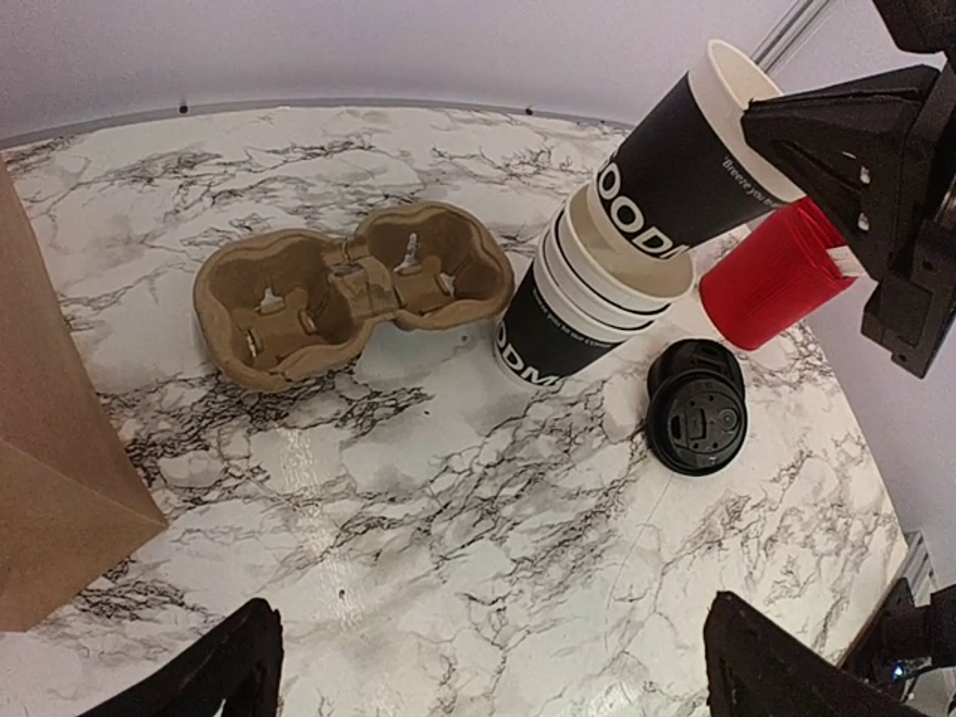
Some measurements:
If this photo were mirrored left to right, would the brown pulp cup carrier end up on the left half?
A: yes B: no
B
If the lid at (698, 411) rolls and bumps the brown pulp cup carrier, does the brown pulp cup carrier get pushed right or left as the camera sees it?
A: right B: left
B
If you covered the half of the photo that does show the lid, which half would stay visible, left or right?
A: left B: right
A
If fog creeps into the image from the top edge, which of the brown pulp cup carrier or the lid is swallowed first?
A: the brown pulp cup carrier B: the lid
A
